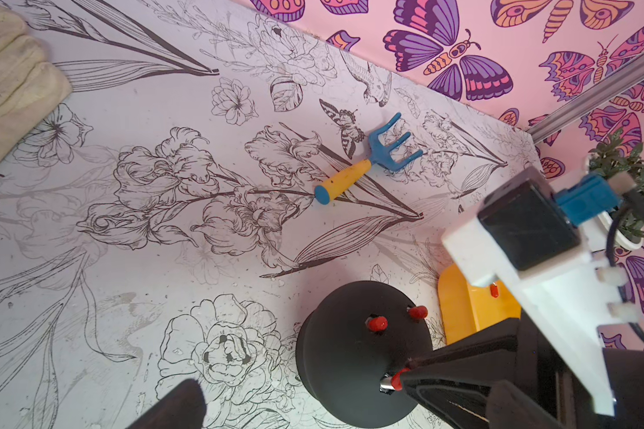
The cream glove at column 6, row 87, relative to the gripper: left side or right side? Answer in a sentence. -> The cream glove at column 6, row 87 lies to the gripper's left.
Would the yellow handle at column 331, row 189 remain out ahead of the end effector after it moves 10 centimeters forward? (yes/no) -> Yes.
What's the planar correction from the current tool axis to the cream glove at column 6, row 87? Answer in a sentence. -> Aligning the claw with the cream glove at column 6, row 87 in the tool frame takes 28.7 centimeters left and 7.9 centimeters up.
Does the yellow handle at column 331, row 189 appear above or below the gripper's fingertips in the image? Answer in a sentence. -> In the image, the yellow handle at column 331, row 189 is above the gripper's fingertips.
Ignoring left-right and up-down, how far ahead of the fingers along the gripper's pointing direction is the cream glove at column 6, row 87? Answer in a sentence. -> The fingertips would come level with the cream glove at column 6, row 87 after a forward move of 20.8 centimeters.
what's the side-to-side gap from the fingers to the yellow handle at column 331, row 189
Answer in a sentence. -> The TCP must translate sideways to align with the yellow handle at column 331, row 189, by 2.0 centimeters left.
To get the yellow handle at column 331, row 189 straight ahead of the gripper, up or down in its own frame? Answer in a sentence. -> For pointing at the yellow handle at column 331, row 189, the required vertical shift in the gripper's own frame is down.
